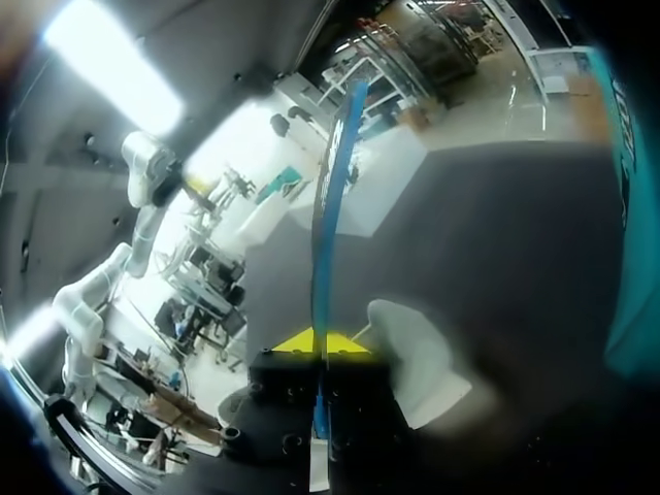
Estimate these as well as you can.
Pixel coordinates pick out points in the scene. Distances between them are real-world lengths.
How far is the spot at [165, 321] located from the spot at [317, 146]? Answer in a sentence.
The distance of the spot at [165, 321] from the spot at [317, 146] is about 4.98 m.
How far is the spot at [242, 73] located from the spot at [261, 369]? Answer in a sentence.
The distance of the spot at [242, 73] from the spot at [261, 369] is about 5.45 m.
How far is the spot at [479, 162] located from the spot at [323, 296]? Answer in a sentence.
The distance of the spot at [479, 162] from the spot at [323, 296] is about 0.39 m.
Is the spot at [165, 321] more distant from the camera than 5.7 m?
Nope.
